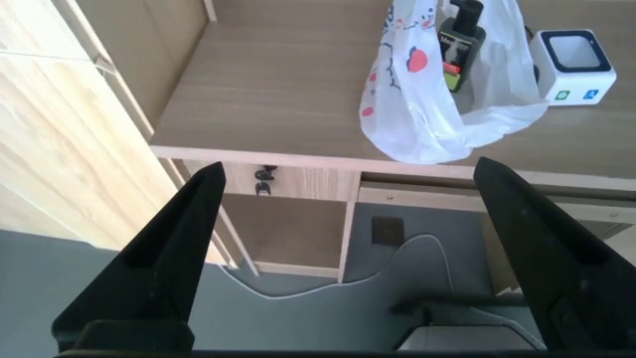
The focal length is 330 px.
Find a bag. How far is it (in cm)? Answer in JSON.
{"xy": [424, 132], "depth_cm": 40.0}
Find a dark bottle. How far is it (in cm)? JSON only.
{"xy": [462, 35], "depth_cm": 47.5}
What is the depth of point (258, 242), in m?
1.05
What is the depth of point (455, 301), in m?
1.06
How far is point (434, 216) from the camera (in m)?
1.24
